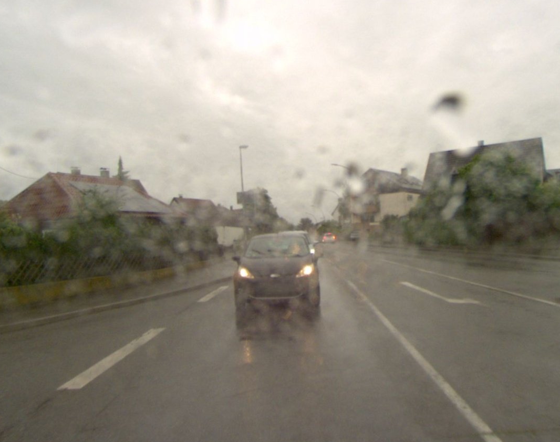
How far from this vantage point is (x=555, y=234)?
92.0 feet

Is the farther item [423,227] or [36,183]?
[423,227]

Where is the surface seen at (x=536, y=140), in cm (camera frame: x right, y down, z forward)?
(2338, -730, 4366)

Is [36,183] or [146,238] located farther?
[36,183]

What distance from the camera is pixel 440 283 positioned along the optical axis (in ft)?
43.5

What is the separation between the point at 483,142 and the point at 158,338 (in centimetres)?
4558

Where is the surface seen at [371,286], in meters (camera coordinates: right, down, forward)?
(2.47, 1.79, 12.77)

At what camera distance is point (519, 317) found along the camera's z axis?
804 cm

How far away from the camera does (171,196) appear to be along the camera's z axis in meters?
79.3

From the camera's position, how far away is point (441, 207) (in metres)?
31.7

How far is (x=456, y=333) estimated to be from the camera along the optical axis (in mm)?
7156

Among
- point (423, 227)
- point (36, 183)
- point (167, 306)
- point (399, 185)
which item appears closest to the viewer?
point (167, 306)

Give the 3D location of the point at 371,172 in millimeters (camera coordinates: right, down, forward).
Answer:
(14716, -7587, 76787)

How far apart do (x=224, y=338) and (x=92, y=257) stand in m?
7.23

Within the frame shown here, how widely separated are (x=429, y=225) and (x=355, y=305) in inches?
1027

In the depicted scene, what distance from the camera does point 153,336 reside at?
777 centimetres

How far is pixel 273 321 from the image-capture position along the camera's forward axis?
864 centimetres

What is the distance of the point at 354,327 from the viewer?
778 centimetres

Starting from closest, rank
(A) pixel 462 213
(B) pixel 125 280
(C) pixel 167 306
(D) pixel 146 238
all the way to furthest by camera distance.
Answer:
1. (C) pixel 167 306
2. (B) pixel 125 280
3. (D) pixel 146 238
4. (A) pixel 462 213

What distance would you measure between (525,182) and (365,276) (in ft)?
50.6

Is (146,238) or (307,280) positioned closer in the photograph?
(307,280)

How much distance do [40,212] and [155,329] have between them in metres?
18.6

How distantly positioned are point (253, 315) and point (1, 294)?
19.1 feet
